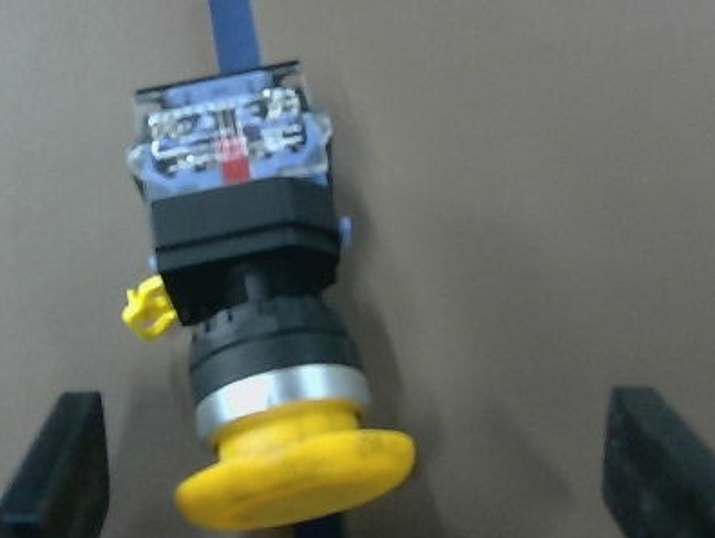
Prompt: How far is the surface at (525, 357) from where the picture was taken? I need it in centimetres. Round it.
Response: Around 17 cm.

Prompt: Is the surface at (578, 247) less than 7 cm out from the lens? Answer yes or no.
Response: No.

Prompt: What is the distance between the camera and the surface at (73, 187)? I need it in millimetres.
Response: Around 178 mm.

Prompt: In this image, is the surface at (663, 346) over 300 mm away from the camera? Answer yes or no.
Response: No.

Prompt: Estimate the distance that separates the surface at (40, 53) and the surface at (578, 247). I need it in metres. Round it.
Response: Around 0.13 m.

